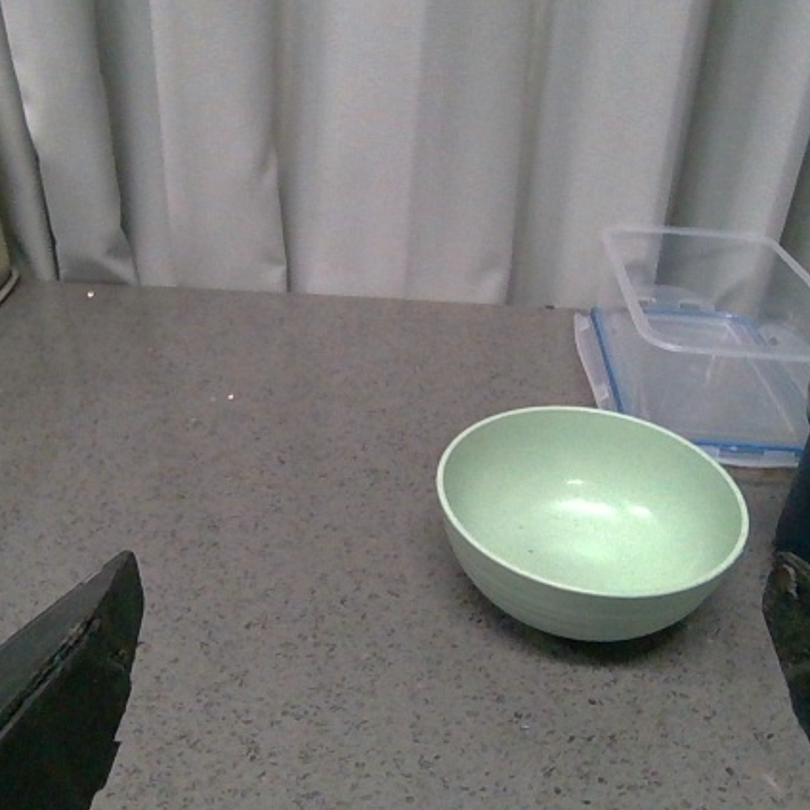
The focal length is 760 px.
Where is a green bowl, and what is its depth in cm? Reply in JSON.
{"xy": [593, 520], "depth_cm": 39.7}
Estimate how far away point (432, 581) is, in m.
0.373
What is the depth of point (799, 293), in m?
0.558
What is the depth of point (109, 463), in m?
0.461
